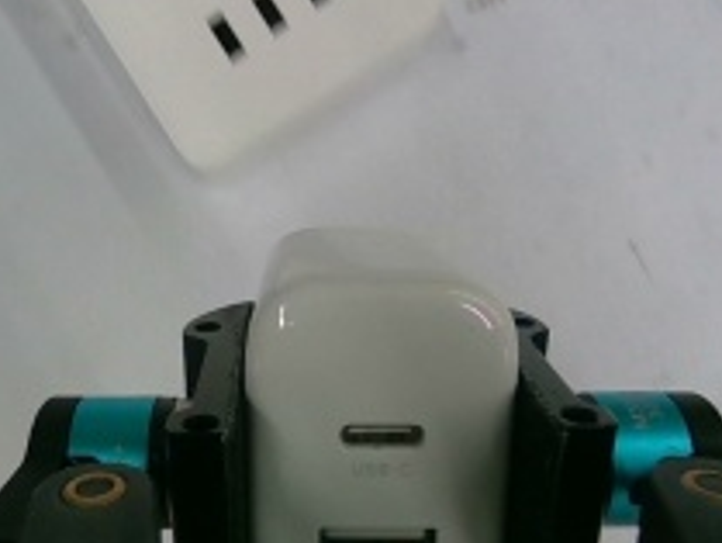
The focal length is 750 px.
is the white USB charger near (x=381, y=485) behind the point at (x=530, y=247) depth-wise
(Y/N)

N

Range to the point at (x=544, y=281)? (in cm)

about 24.5 cm

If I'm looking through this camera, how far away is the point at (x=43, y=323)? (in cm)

about 23.4 cm

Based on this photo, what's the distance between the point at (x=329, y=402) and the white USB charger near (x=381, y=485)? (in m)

about 0.012 m

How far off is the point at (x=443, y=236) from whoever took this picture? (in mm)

about 243 mm

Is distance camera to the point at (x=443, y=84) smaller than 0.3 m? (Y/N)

Y

